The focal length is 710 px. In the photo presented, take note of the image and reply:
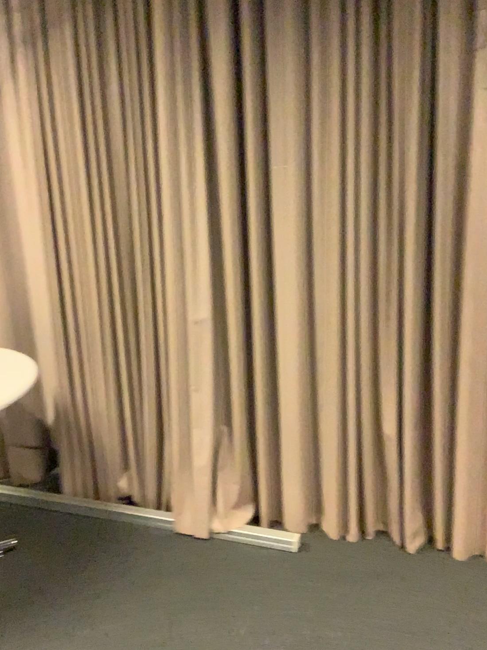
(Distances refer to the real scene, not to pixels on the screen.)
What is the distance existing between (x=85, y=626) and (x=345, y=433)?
1115 mm

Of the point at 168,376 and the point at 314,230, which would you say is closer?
the point at 314,230

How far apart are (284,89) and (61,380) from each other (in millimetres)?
1462

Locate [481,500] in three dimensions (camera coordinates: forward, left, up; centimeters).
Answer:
(249, -83, -61)

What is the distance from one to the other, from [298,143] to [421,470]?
1.26 meters

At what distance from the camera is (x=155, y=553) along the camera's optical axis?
2.64 meters

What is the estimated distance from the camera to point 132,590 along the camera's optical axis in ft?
7.99

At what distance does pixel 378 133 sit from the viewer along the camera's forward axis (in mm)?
2297

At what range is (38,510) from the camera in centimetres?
296

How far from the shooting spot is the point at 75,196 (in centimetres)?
266

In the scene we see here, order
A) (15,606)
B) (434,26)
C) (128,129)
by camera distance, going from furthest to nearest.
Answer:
(128,129)
(15,606)
(434,26)

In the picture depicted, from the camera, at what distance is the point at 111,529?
279 cm

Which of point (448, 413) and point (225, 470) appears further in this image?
point (225, 470)

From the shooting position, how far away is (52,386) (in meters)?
2.97

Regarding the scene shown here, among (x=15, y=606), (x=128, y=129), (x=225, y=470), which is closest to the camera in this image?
(x=15, y=606)

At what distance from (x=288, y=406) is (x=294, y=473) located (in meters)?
0.27

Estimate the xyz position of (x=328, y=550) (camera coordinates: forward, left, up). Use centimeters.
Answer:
(264, -31, -83)

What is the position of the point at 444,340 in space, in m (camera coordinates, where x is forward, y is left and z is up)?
(2.43, -0.69, -0.05)

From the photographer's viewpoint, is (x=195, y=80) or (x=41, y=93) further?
(x=41, y=93)

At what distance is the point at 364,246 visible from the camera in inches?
95.6

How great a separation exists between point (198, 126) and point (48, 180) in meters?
0.66

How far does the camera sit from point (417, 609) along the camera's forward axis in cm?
227

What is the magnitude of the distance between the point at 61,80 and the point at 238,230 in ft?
2.78
